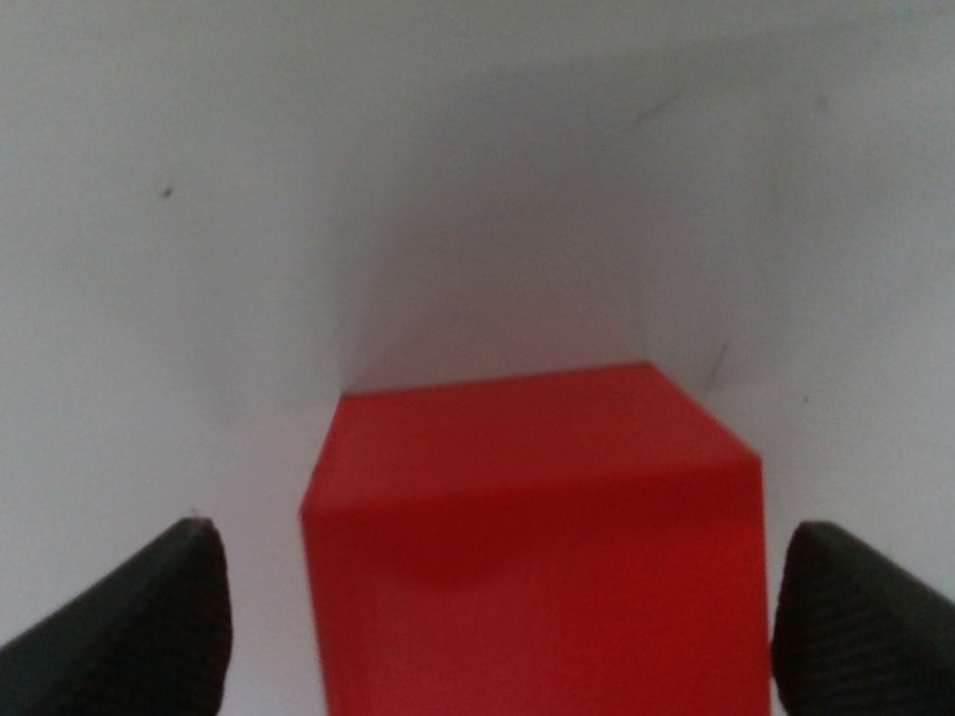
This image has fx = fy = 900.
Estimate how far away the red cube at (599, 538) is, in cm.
10.6
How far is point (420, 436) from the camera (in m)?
0.12
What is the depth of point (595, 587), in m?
0.10
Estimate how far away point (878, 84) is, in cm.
13.6
